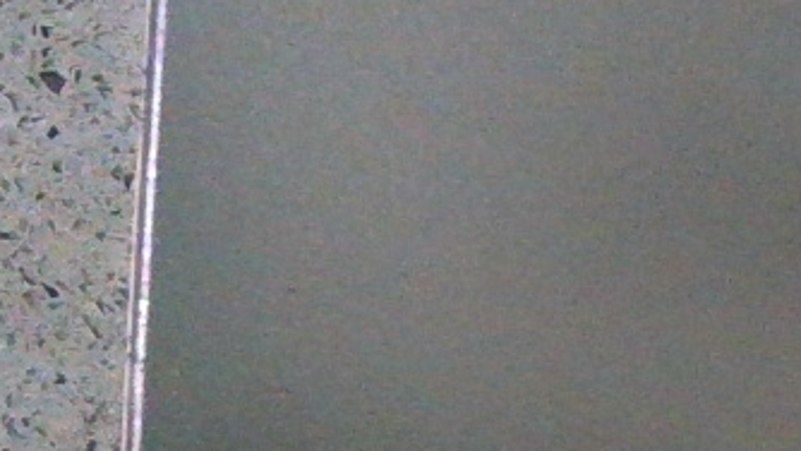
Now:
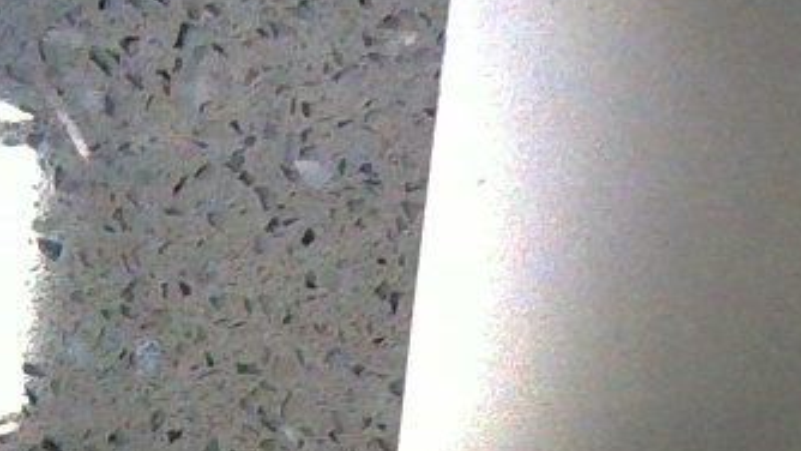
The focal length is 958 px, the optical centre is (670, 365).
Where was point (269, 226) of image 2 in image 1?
[20, 123]
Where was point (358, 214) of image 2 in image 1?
[92, 113]
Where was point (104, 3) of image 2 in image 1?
out of view
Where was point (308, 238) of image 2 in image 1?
[52, 132]
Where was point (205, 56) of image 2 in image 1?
out of view
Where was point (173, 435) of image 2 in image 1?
out of view
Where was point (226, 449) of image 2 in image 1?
out of view
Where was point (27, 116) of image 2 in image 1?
out of view
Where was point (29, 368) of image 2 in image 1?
out of view
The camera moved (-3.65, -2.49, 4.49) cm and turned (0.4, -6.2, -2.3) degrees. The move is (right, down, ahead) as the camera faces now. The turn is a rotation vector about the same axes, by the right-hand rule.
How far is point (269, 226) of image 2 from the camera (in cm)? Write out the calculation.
Match in image 1: (20, 123)
Lens distortion: too large to triangulate
Depth by eye ≈ 12.1 cm
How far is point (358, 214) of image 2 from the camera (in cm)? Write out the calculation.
Match in image 1: (92, 113)
Lens distortion: small
With the camera's turn undone = (92, 113) rotated by (-0.4, 6.2, 2.3) degrees = (236, 114)
Shift in x = 236 - 358 = -122 px
Pixels from centre = 236 - 670 = -434 px
Depth = (focal length · move right - pixels from centre · move ahead) / shift = (958 · (-3.65) - (-434) · 4.49) / (-122) = (-3496.7 - (-1948.66)) / (-122) = -1548.04 / (-122) = 12.7 cm
